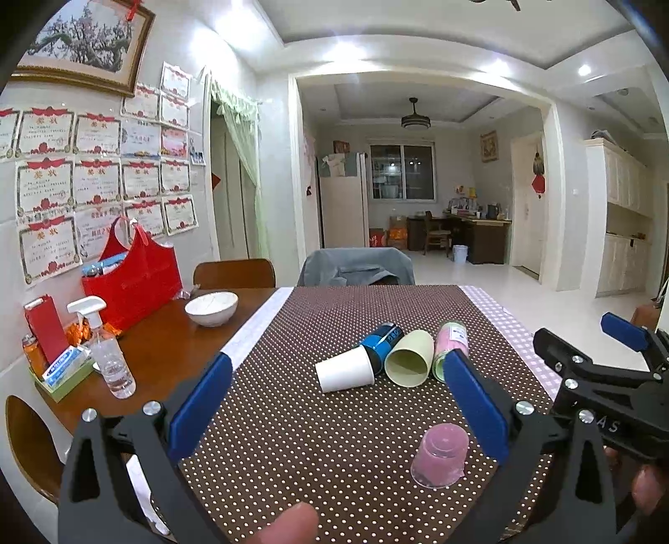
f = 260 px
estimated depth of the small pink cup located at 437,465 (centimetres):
21.2
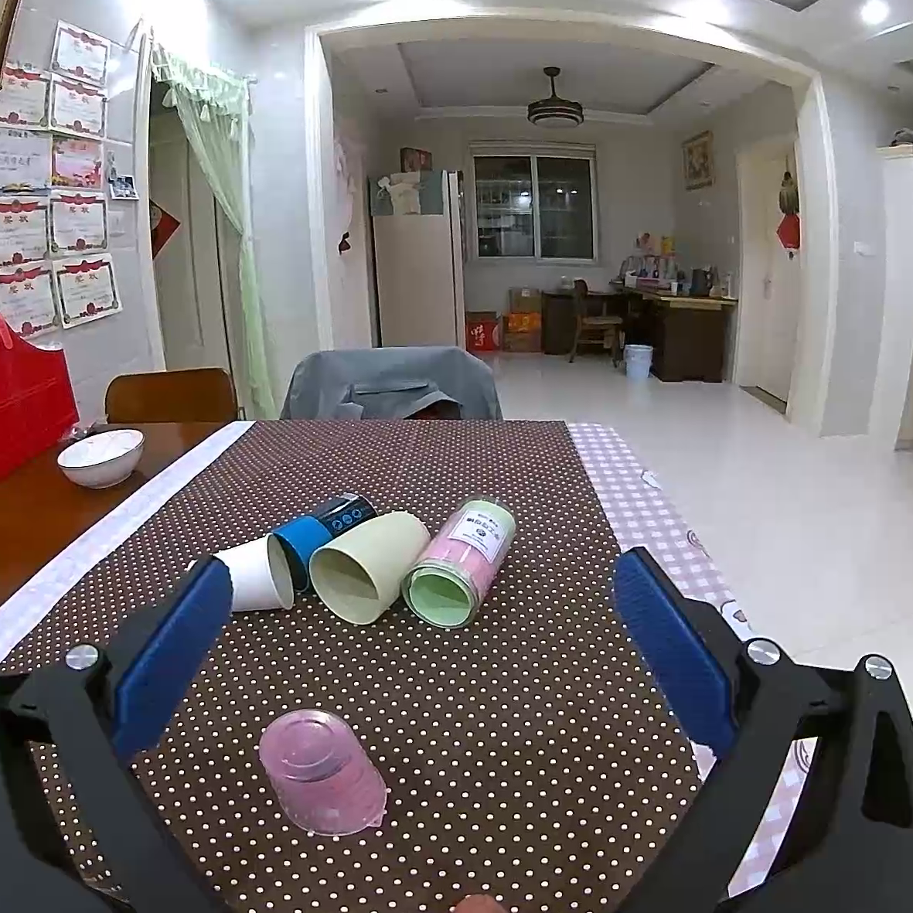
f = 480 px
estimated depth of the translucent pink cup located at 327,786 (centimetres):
19.4
